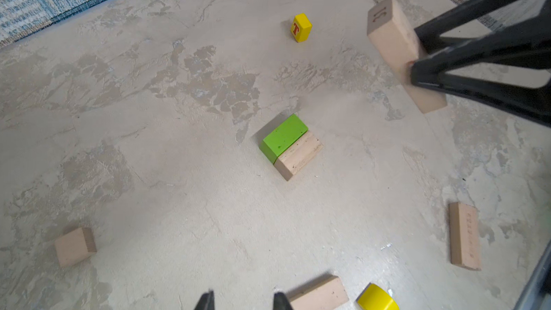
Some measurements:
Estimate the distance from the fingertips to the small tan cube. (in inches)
9.8 inches
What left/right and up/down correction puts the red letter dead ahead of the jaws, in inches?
3.9 inches right, 3.4 inches up
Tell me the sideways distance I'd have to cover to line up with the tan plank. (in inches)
2.9 inches right
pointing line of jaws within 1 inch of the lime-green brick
No
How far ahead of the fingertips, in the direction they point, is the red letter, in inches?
14.5 inches
